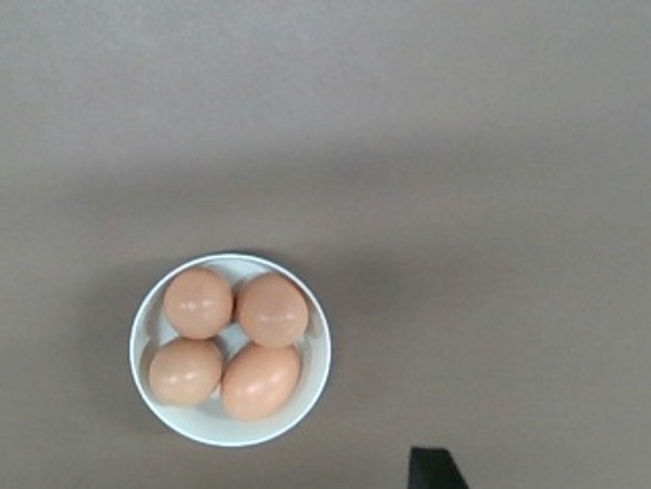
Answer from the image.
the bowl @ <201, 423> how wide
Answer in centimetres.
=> 12.1 centimetres
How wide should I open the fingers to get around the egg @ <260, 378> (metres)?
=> 0.043 metres
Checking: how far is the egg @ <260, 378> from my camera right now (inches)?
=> 18.4 inches
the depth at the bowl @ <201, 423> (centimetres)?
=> 48.3 centimetres
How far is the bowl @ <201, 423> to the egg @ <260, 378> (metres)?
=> 0.051 metres
